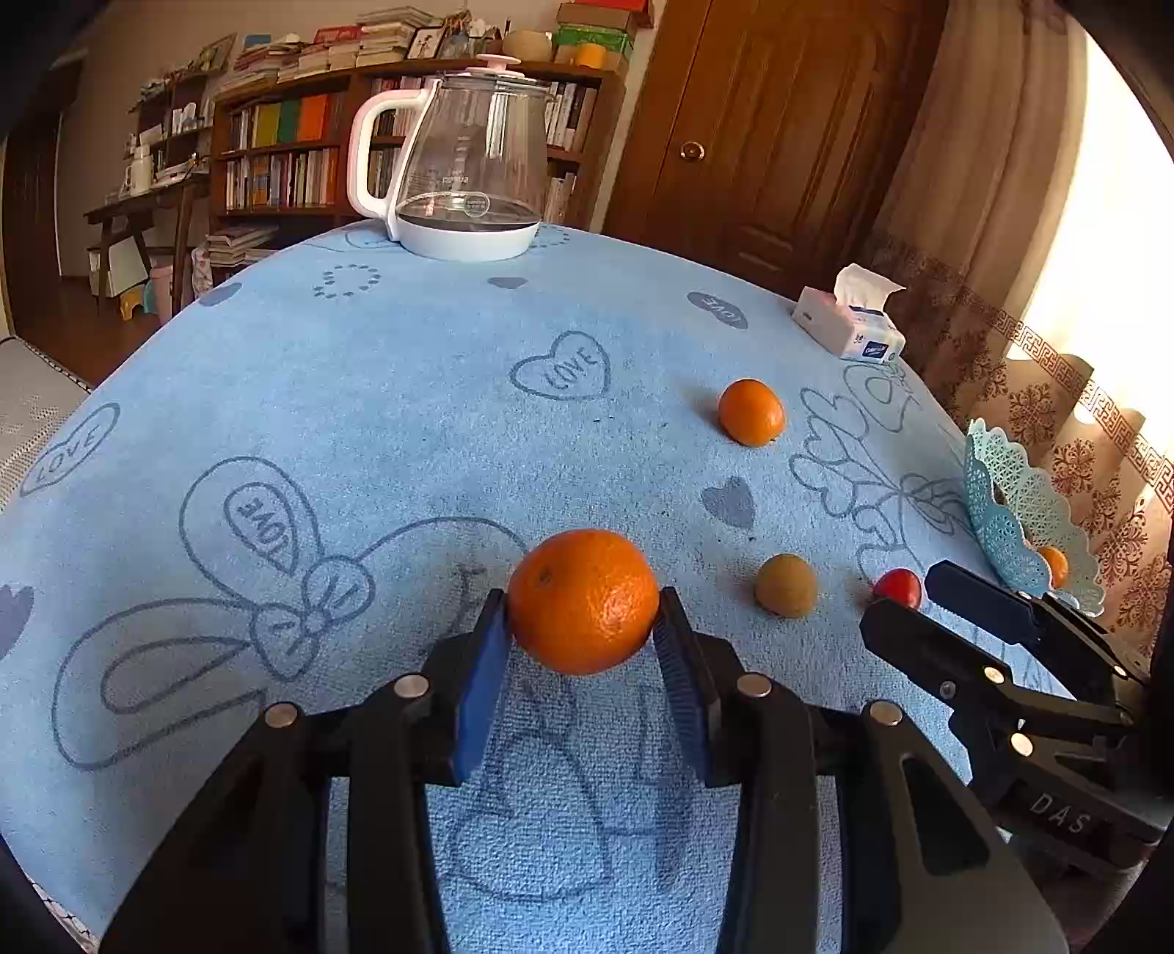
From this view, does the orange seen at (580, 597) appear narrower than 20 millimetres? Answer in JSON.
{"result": false}
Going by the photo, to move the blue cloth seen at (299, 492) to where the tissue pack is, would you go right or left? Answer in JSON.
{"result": "right"}
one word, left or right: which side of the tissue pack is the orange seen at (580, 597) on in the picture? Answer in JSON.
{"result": "left"}
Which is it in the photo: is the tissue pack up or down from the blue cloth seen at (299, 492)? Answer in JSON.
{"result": "up"}
